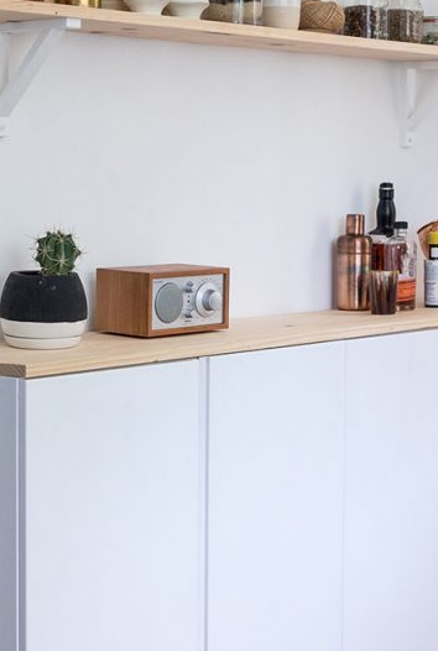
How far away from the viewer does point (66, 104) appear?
239 centimetres

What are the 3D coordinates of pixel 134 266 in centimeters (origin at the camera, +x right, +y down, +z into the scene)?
(-15, -10, 250)

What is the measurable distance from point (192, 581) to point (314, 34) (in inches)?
40.4

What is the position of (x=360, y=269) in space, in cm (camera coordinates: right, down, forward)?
(29, -12, 291)

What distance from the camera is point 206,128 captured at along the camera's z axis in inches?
105

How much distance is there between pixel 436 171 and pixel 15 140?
1284 mm

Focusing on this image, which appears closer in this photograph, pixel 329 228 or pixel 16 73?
pixel 16 73

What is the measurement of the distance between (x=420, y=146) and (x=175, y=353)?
1243 millimetres

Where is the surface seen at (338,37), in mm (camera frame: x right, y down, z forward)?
(224, -539, 2612)

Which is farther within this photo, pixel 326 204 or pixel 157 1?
pixel 326 204

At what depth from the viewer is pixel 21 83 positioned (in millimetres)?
2206

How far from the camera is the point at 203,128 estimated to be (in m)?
2.66

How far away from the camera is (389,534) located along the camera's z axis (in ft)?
8.73

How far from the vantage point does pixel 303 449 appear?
2.44 metres

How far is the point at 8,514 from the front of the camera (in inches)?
78.9

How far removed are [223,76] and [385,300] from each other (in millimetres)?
553

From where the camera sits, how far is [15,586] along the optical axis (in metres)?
2.00

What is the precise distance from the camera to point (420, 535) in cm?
274

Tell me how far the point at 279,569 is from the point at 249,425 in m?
0.27

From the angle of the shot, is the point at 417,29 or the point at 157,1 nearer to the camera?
the point at 157,1

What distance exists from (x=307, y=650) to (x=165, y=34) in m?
1.10
